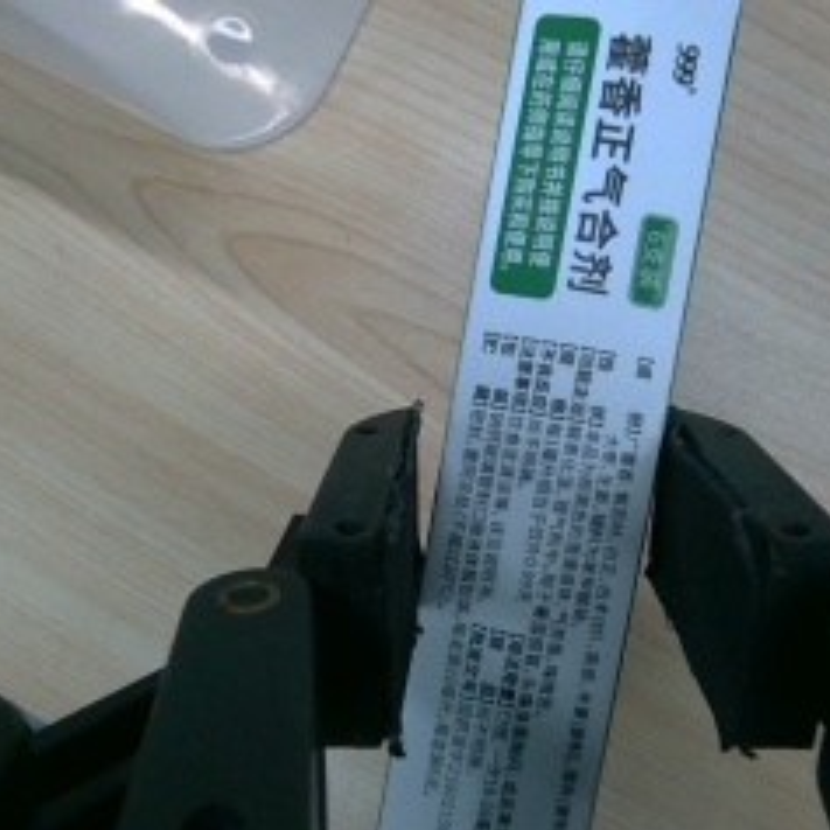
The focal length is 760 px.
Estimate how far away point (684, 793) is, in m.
0.188
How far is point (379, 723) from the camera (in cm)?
7.8
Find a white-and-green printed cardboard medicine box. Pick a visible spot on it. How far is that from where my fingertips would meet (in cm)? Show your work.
Where the fingertips would meet: at (534, 478), depth ≈ 11.2 cm
White-and-green printed cardboard medicine box: at (576, 351), depth ≈ 8.8 cm
Ahead = object depth - fingertip depth = 8.8 - 11.2 = -2.4 cm
Right of the fingertips ≈ 0.3 cm
Down from the fingertips ≈ -1.6 cm
Total distance = sqrt(ahead^2 + right^2 + down^2) = sqrt((-2.4)^2 + 0.3^2 + (-1.6)^2) = 2.9 cm
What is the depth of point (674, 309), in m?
0.086
